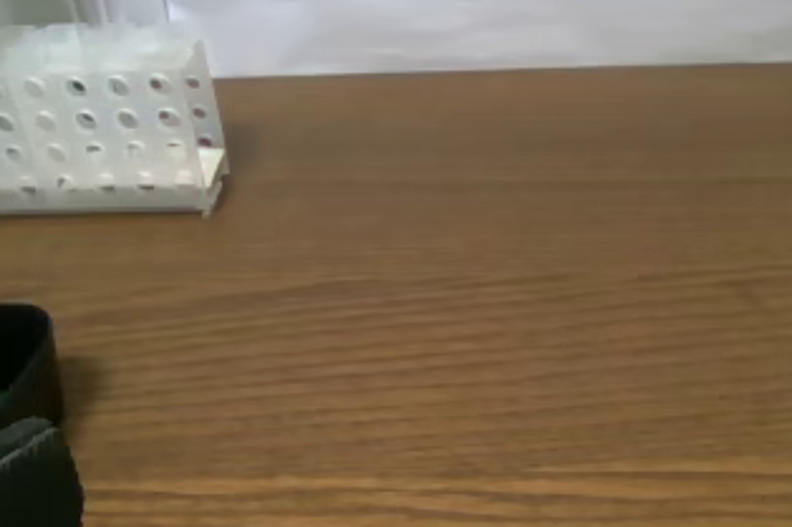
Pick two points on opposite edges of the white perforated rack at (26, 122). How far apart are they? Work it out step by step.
True size: about 10.1 cm
Opposite edges: (29, 29), (33, 213)
Size in pixels = sqrt((33 - 29)^2 + (213 - 29)^2) = 184 px
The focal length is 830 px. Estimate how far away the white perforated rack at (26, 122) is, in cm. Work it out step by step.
Depth = focal length * true size / size in pixels = 830 * 10.1 / 184 = 45.6 cm
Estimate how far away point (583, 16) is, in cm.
60.4
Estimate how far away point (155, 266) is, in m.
0.422
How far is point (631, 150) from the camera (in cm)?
51.4
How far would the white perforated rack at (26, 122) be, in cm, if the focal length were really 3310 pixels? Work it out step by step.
Depth = focal length * true size / size in pixels = 3310 * 10.1 / 184 = 181.7 cm
